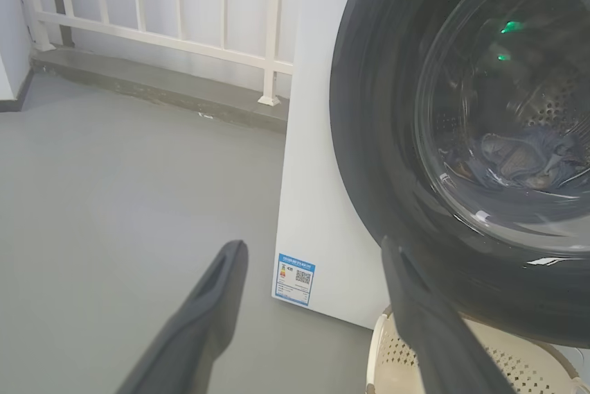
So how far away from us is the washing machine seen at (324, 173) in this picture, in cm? 47.8 cm.
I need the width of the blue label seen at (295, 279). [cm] 6.8 cm.
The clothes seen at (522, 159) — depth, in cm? 50.5 cm.
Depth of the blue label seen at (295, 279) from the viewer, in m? 0.607 m.
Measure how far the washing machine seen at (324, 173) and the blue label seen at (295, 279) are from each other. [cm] 22.6 cm.
